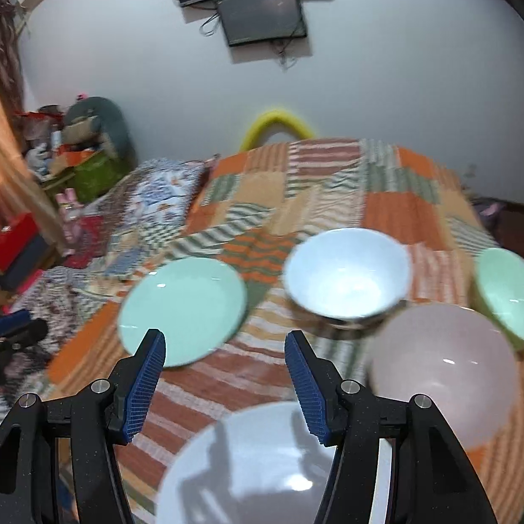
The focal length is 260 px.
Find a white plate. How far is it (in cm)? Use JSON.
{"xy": [268, 474], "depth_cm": 17.2}
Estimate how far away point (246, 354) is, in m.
0.279
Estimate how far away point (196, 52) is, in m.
0.998
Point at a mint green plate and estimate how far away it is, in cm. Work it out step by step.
Pixel: (181, 309)
Edge pixels: (122, 344), (242, 279)
Apparent size = √((242 - 122)² + (344 - 279)²) = 136 px
Physical size ≈ 18.9 cm
Depth = focal length × physical size / apparent size = 260 × 18.9 / 136 = 36.1 cm
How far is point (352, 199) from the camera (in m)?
0.453
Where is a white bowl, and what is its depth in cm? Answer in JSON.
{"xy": [346, 274], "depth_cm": 30.9}
